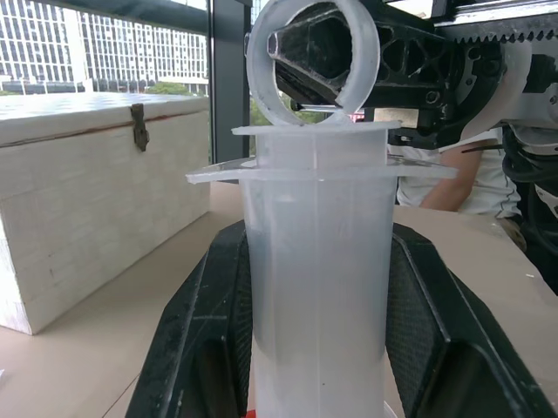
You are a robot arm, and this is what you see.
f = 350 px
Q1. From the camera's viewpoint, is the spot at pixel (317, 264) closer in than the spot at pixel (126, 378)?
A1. Yes

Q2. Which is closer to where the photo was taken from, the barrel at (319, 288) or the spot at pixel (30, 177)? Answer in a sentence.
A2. Between the barrel at (319, 288) and the spot at pixel (30, 177), the one more in the foreground is the barrel at (319, 288).

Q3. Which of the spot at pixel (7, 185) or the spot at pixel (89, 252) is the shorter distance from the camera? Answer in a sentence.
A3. Of the spot at pixel (89, 252) and the spot at pixel (7, 185), the one nearer the lens is the spot at pixel (7, 185).

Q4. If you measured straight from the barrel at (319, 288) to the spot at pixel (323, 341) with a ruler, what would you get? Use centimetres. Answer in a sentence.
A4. Between the barrel at (319, 288) and the spot at pixel (323, 341), the distance is 1.4 centimeters.

